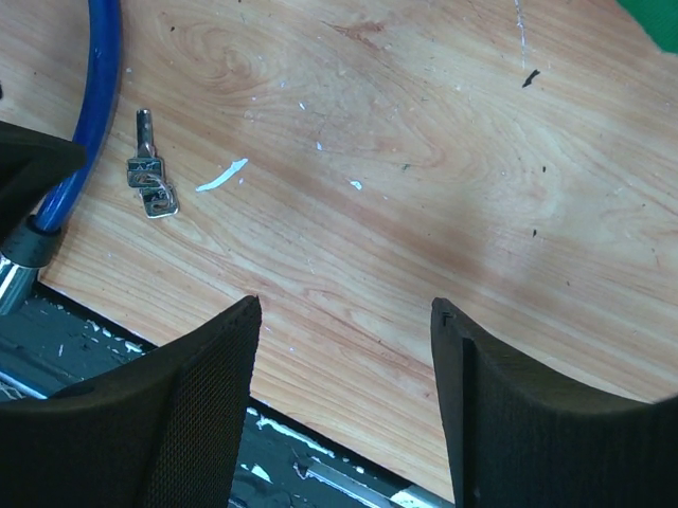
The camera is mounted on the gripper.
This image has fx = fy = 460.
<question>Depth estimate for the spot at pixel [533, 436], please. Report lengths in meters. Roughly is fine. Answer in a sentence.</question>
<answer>From the lens, the spot at pixel [533, 436] is about 0.06 m away.</answer>
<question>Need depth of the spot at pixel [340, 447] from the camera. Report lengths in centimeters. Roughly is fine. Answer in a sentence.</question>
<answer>Relative to the camera, the spot at pixel [340, 447] sits at a depth of 26 cm.</answer>
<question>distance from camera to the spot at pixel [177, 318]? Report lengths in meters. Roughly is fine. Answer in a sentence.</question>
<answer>The z-distance from the camera to the spot at pixel [177, 318] is 0.27 m.</answer>
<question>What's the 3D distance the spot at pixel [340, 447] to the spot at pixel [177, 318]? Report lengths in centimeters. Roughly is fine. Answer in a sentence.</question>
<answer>In the real scene, the spot at pixel [340, 447] and the spot at pixel [177, 318] are separated by 12 cm, point to point.</answer>
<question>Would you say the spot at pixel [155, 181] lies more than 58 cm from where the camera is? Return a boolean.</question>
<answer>False</answer>
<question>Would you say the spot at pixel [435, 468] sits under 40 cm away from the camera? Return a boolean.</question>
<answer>True</answer>
